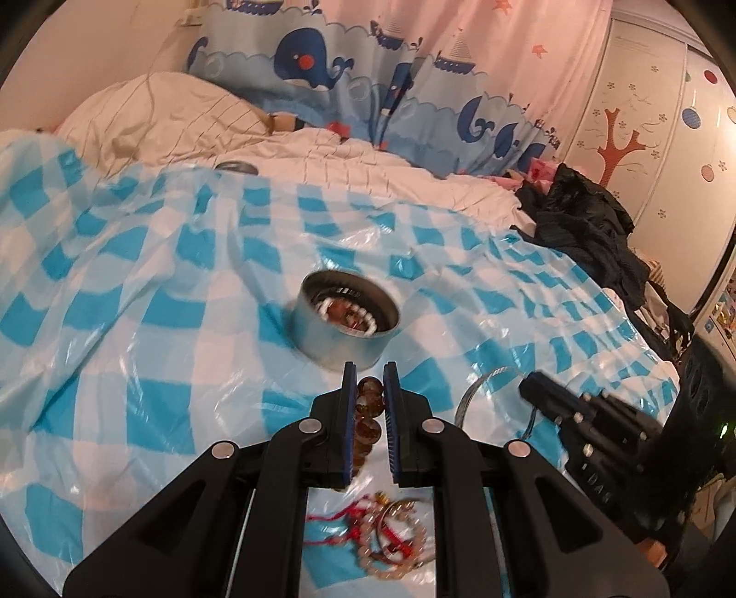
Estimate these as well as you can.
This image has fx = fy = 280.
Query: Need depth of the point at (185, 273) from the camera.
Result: 25.6 cm.
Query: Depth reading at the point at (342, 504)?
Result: 16.0 cm.
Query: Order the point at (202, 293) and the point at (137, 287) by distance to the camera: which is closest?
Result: The point at (137, 287).
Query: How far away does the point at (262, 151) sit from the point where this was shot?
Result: 63.8 cm.
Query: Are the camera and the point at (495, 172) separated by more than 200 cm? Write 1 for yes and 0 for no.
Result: 0
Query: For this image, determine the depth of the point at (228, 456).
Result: 6.2 cm.
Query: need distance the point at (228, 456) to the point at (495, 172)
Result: 146.4 cm.
